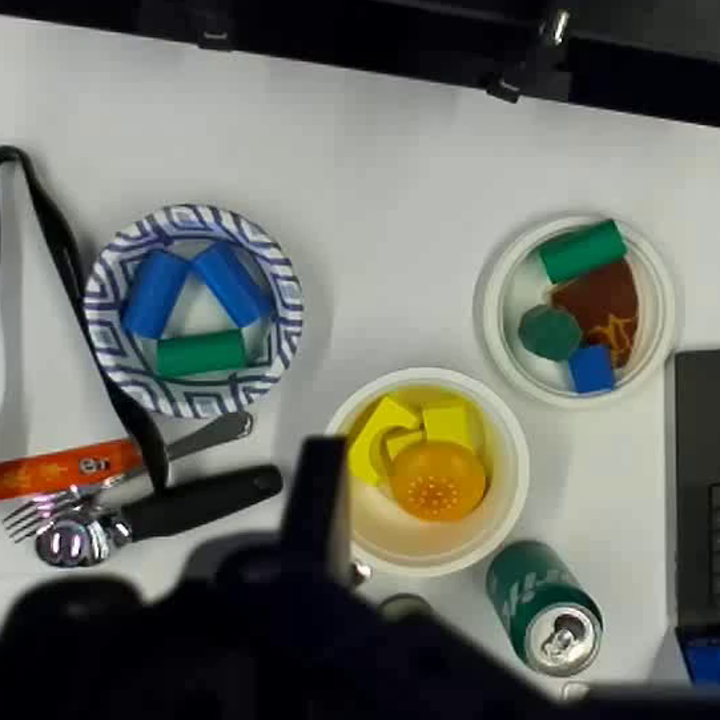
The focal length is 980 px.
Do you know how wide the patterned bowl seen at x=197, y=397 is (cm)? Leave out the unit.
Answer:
14.8
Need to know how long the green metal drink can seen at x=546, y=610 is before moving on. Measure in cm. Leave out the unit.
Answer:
10.9
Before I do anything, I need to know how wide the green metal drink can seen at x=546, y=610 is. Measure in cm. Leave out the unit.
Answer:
5.9
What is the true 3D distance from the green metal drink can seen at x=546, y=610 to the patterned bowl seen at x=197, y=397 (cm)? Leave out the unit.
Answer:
28.7
